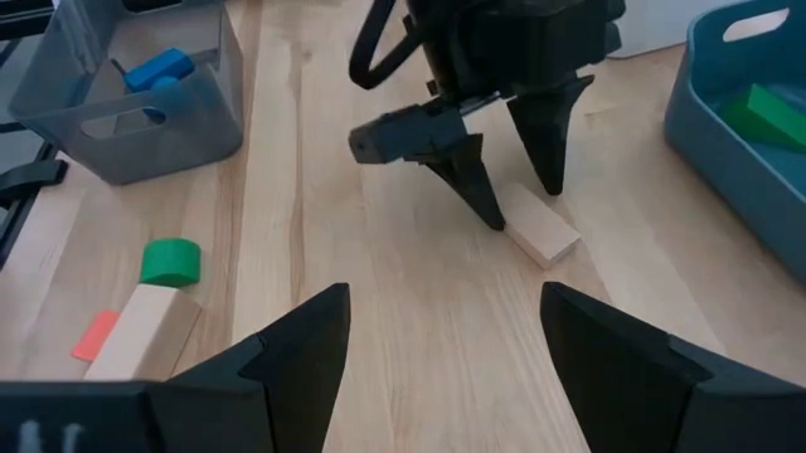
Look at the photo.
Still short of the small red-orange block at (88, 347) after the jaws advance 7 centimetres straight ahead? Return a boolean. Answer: True
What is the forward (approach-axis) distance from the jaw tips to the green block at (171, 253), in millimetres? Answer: 154 millimetres.
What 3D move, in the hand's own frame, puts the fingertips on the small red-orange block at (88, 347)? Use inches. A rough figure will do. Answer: Left: 8 inches, down: 4 inches, forward: 4 inches.
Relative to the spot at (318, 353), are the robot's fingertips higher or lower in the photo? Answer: Higher.
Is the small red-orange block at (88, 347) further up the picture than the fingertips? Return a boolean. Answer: False.
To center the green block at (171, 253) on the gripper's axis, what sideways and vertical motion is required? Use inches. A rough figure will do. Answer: Left: 7 inches, down: 2 inches.
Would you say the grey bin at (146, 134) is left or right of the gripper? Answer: Left.
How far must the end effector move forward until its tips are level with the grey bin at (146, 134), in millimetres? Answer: 212 millimetres.
